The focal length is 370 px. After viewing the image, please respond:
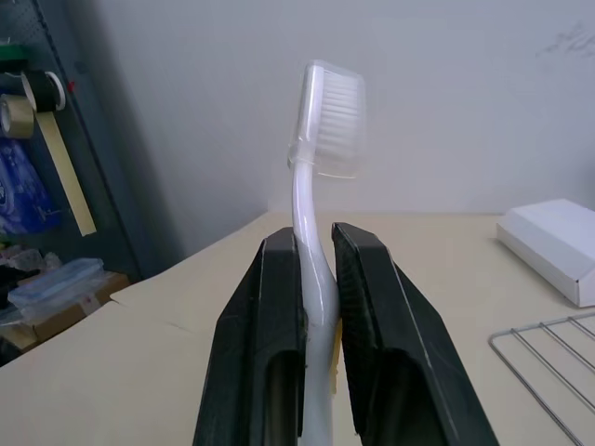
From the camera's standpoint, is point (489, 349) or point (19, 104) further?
point (19, 104)

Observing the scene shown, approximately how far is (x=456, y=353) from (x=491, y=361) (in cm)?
30.0

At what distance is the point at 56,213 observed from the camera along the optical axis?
40.28 inches

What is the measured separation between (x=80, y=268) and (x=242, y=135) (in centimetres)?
55.3

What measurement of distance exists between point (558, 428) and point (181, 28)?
34.43 inches

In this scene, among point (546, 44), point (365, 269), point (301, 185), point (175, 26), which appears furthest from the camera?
point (175, 26)

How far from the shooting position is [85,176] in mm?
908

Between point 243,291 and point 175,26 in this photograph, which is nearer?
point 243,291

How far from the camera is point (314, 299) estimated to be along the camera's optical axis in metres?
0.076

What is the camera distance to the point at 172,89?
2.710 ft

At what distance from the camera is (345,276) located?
0.077 m

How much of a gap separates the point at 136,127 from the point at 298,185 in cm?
91.3

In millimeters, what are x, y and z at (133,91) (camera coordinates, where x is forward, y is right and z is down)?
(866, -379, -312)

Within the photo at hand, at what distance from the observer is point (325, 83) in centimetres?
13.6

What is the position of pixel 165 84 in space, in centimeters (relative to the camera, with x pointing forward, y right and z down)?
(82.7, -28.7, -31.4)

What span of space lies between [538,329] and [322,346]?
344 mm

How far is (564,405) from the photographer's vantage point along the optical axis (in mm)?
256

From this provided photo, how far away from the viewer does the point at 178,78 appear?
813 millimetres

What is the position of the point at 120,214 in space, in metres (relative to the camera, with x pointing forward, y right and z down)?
(0.918, -0.433, -0.021)

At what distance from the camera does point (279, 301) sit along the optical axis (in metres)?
0.063

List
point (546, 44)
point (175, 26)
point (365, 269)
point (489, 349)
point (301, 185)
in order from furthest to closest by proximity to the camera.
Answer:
point (175, 26), point (546, 44), point (489, 349), point (301, 185), point (365, 269)

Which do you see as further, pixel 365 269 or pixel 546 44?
pixel 546 44

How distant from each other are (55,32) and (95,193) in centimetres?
37.1
